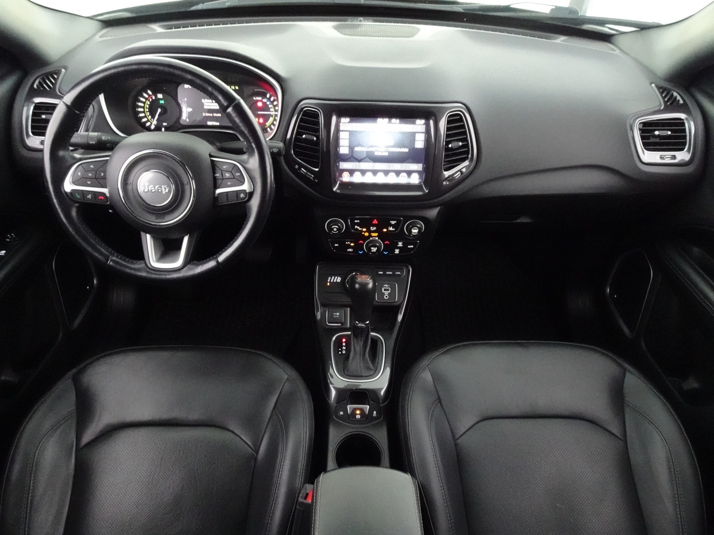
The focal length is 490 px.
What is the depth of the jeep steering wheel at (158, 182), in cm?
83.4
